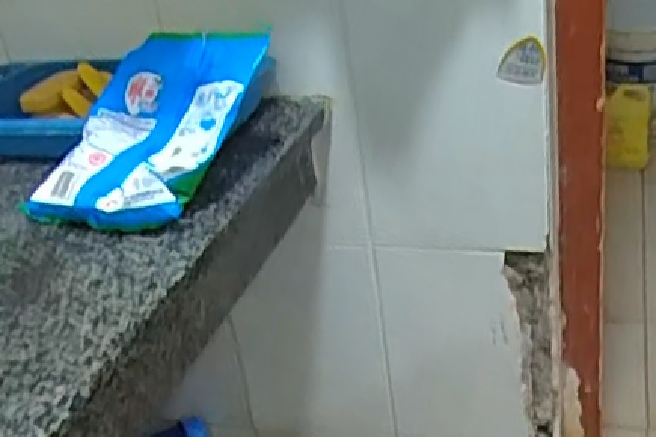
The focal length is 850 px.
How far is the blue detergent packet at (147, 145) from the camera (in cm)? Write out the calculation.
Edges: (26, 212), (268, 36)
Real span: about 25.6 cm
Span in the image = sqrt((268 - 26)^2 + (212 - 36)^2) = 299 px
Distance from the camera = focal length * real span / span in the image = 850 * 25.6 / 299 = 72.8 cm
